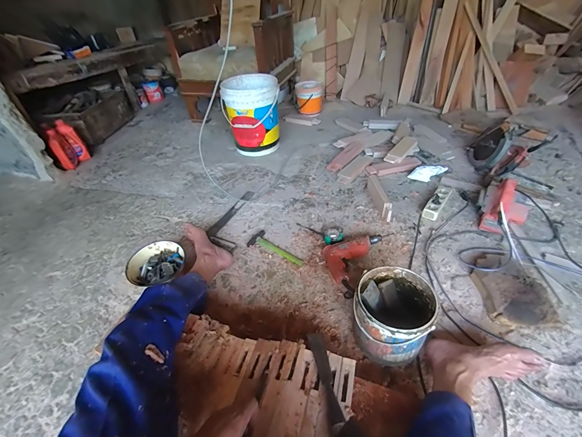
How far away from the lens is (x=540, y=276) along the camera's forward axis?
2.798 feet

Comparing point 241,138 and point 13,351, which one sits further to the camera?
point 241,138

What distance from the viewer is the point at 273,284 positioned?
0.906m

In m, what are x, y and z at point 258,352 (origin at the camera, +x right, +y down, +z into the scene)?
(-0.074, 0.303, 0.620)

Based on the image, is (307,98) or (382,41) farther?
(382,41)

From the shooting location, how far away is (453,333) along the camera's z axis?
30.40 inches

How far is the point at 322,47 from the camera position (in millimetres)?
2239

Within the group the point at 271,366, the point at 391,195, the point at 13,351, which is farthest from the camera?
the point at 391,195

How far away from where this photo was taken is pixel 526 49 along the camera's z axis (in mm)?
1739

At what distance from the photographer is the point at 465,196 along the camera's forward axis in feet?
3.800

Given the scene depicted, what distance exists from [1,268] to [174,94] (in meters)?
2.002

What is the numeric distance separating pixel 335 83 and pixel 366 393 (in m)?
2.197

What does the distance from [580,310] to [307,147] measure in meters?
1.311

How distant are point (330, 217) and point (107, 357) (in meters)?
0.841

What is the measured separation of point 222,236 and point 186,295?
1.204ft

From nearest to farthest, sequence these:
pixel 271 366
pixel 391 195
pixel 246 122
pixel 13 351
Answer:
pixel 271 366
pixel 13 351
pixel 391 195
pixel 246 122

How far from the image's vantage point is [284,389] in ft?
1.830

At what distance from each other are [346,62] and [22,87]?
2078 mm

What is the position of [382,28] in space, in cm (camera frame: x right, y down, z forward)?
(71.5, -147.7, 212.6)

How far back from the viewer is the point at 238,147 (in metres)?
1.602

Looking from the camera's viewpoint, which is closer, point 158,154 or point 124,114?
point 158,154

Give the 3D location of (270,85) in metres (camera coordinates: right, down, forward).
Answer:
(-0.104, -0.675, 1.388)

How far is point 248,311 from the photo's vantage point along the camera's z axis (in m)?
0.847
